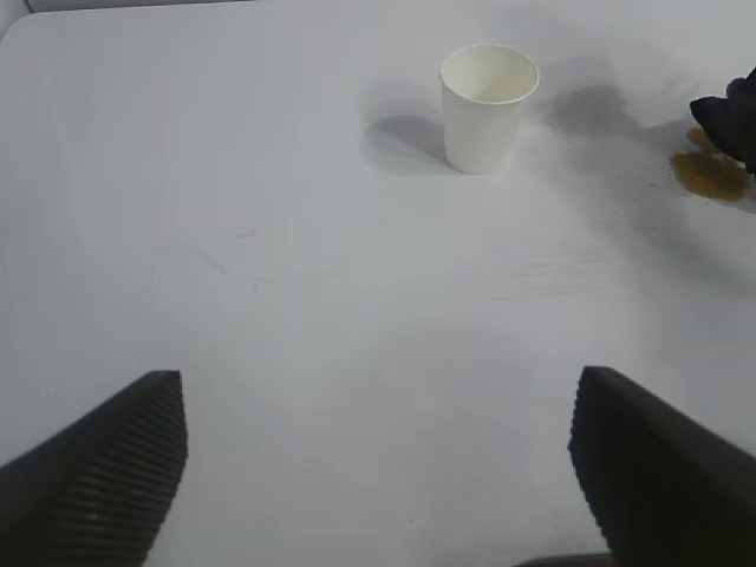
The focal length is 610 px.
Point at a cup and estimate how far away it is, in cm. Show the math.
Position in the image: (487, 77)
Edge pixels: (449, 162), (503, 45)
Size in pixels = √((503 − 449)² + (162 − 45)²) = 129 px
Physical size ≈ 9.8 cm
Depth = focal length × physical size ÷ size in pixels = 610 × 9.8 ÷ 129 = 46.3 cm
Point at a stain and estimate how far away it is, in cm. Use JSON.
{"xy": [710, 174], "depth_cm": 50.0}
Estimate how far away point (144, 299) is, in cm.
43.9
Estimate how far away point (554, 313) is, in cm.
42.7
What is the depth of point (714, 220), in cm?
47.3
